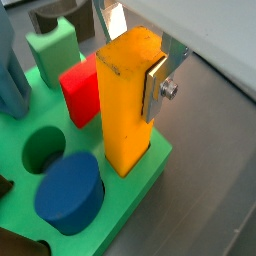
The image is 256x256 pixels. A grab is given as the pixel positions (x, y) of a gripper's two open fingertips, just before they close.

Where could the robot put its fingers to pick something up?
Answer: [[34, 189], [121, 208]]

